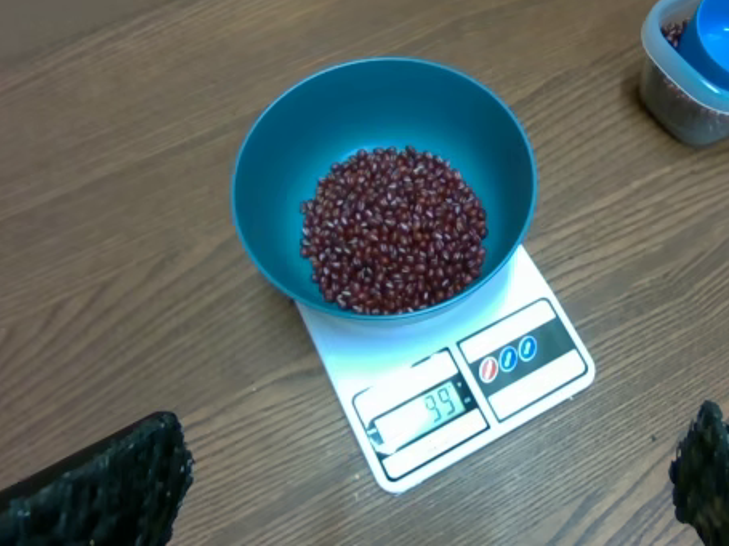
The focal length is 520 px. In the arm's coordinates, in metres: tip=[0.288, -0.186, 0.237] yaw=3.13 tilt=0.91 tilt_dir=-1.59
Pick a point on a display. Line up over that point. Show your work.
Display: at (431, 409)
Where the gripper would land: (433, 490)
Gap right in the image ≈ -0.003 m
Gap up in the image ≈ 0.045 m
Image right, in the arm's axes = (cos(yaw), sin(yaw)) = (cos(3.13), sin(3.13)) = (-1.000, 0.012)
Image up, in the arm's axes = (-sin(yaw), cos(yaw)) = (-0.012, -1.000)
Move = gap right × image right + gap up × image up = -0.003 × (-1.000, 0.012) + 0.045 × (-0.012, -1.000) = (0.002, -0.045) m
New position = tip + move = (0.288, -0.186) + (0.002, -0.045) = (0.290, -0.231) m
Distance to move = √(0.002² + (-0.045)²) = 0.045 m
Lined up before moving (within 0.02 m)? 0.045 ≥ 0.02, so no
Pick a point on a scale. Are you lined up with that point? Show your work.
Scale: at (446, 378)
Where the gripper would land: (433, 490)
Gap right in the image ≈ 0.006 m
Gap up in the image ≈ 0.063 m
Image right, in the arm's axes = (cos(yaw), sin(yaw)) = (cos(3.13), sin(3.13)) = (-1.000, 0.012)
Image up, in the arm's axes = (-sin(yaw), cos(yaw)) = (-0.012, -1.000)
Move = gap right × image right + gap up × image up = 0.006 × (-1.000, 0.012) + 0.063 × (-0.012, -1.000) = (-0.007, -0.063) m
New position = tip + move = (0.288, -0.186) + (-0.007, -0.063) = (0.281, -0.249) m
Distance to move = √((-0.007)² + (-0.063)²) = 0.063 m
Lined up (within 0.02 m)? 0.063 ≥ 0.02, so no
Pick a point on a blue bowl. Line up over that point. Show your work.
Blue bowl: at (378, 103)
Where the gripper would land: (433, 490)
Gap right in the image ≈ -0.042 m
Gap up in the image ≈ 0.232 m
Image right, in the arm's axes = (cos(yaw), sin(yaw)) = (cos(3.13), sin(3.13)) = (-1.000, 0.012)
Image up, in the arm's axes = (-sin(yaw), cos(yaw)) = (-0.012, -1.000)
Move = gap right × image right + gap up × image up = -0.042 × (-1.000, 0.012) + 0.232 × (-0.012, -1.000) = (0.039, -0.233) m
New position = tip + move = (0.288, -0.186) + (0.039, -0.233) = (0.327, -0.419) m
Distance to move = √(0.039² + (-0.233)²) = 0.236 m
Lined up before moving (within 0.02 m)? 0.236 ≥ 0.02, so no
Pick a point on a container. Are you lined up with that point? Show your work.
Container: at (702, 112)
Where the gripper would land: (433, 490)
Gap right in the image ≈ 0.190 m
Gap up in the image ≈ 0.250 m
Image right, in the arm's axes = (cos(yaw), sin(yaw)) = (cos(3.13), sin(3.13)) = (-1.000, 0.012)
Image up, in the arm's axes = (-sin(yaw), cos(yaw)) = (-0.012, -1.000)
Move = gap right × image right + gap up × image up = 0.190 × (-1.000, 0.012) + 0.250 × (-0.012, -1.000) = (-0.193, -0.248) m
New position = tip + move = (0.288, -0.186) + (-0.193, -0.248) = (0.095, -0.434) m
Distance to move = √((-0.193)² + (-0.248)²) = 0.314 m
Lined up (within 0.02 m)? 0.314 ≥ 0.02, so no
